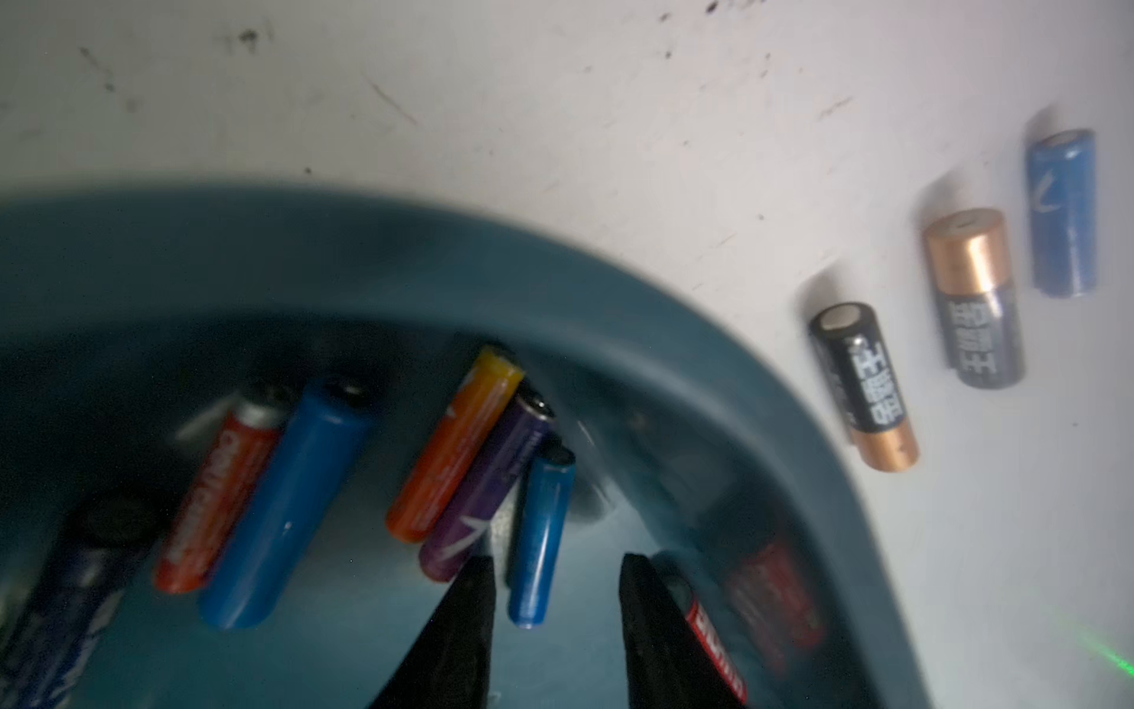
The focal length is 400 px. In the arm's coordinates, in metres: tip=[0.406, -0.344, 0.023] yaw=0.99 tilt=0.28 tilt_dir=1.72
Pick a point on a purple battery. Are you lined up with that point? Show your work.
Purple battery: pixel (485, 497)
Where the gripper would land: (561, 566)
Gap right in the picture: about -0.017 m
Gap up in the picture: about 0.021 m
Picture right, in the arm's axes = (cos(yaw), sin(yaw)) = (cos(0.99), sin(0.99)) = (0.549, 0.836)
Picture up, in the arm's axes = (-sin(yaw), cos(yaw)) = (-0.836, 0.549)
Move = gap right * picture right + gap up * picture up = -0.017 * (0.549, 0.836) + 0.021 * (-0.836, 0.549) = (-0.027, -0.003) m
New position = tip + move = (0.406, -0.344) + (-0.027, -0.003) = (0.379, -0.347) m
Distance to move = sqrt((-0.027)^2 + (-0.003)^2) = 0.027 m
Lined up (within 0.02 m)? 0.027 >= 0.02, so no
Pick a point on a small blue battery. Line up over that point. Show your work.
Small blue battery: pixel (543, 540)
Where the gripper would land: (561, 566)
Gap right in the picture: about -0.004 m
Gap up in the picture: about 0.008 m
Picture right, in the arm's axes = (cos(yaw), sin(yaw)) = (cos(0.99), sin(0.99)) = (0.549, 0.836)
Picture up, in the arm's axes = (-sin(yaw), cos(yaw)) = (-0.836, 0.549)
Move = gap right * picture right + gap up * picture up = -0.004 * (0.549, 0.836) + 0.008 * (-0.836, 0.549) = (-0.009, 0.001) m
New position = tip + move = (0.406, -0.344) + (-0.009, 0.001) = (0.397, -0.343) m
Distance to move = sqrt((-0.009)^2 + 0.001^2) = 0.009 m
Already lined up (within 0.02 m)? 0.009 < 0.02, so yes
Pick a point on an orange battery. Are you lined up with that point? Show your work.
Orange battery: pixel (453, 454)
Where the gripper would land: (561, 566)
Gap right in the picture: about -0.023 m
Gap up in the picture: about 0.032 m
Picture right, in the arm's axes = (cos(yaw), sin(yaw)) = (cos(0.99), sin(0.99)) = (0.549, 0.836)
Picture up, in the arm's axes = (-sin(yaw), cos(yaw)) = (-0.836, 0.549)
Move = gap right * picture right + gap up * picture up = -0.023 * (0.549, 0.836) + 0.032 * (-0.836, 0.549) = (-0.039, -0.002) m
New position = tip + move = (0.406, -0.344) + (-0.039, -0.002) = (0.367, -0.346) m
Distance to move = sqrt((-0.039)^2 + (-0.002)^2) = 0.039 m
Lined up (within 0.02 m)? 0.039 >= 0.02, so no
